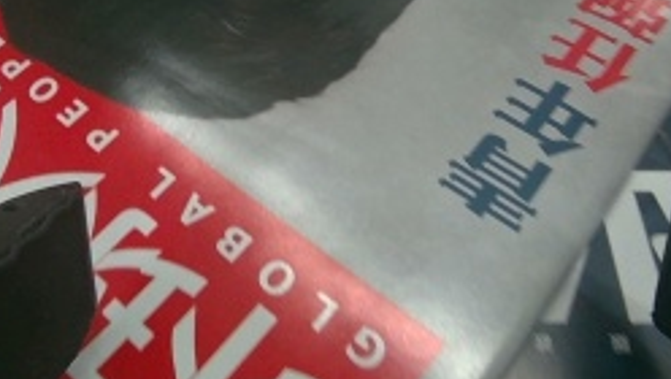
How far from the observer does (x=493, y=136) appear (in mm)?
119

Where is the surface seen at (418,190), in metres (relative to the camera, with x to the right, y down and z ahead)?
(0.016, 0.000, 0.113)

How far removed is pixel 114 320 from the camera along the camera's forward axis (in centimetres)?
9.4

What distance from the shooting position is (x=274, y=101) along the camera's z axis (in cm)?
12.2

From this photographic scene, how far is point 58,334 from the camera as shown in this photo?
3.05 inches

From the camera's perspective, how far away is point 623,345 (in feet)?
0.34

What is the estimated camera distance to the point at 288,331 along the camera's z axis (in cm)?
9.9

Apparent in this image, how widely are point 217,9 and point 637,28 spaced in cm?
9.7

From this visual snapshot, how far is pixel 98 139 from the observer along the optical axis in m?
0.12

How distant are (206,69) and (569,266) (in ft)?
0.27

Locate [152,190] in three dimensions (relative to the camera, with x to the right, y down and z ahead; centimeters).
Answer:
(-3.5, 0.0, 11.2)

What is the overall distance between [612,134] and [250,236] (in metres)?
0.08

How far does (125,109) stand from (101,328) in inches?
1.94

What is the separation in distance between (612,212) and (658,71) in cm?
3.7

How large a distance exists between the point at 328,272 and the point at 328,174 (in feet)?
0.07

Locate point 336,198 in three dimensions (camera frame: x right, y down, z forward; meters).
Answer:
(0.000, 0.002, 0.112)

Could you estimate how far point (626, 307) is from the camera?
107mm

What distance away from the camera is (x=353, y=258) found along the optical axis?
106mm
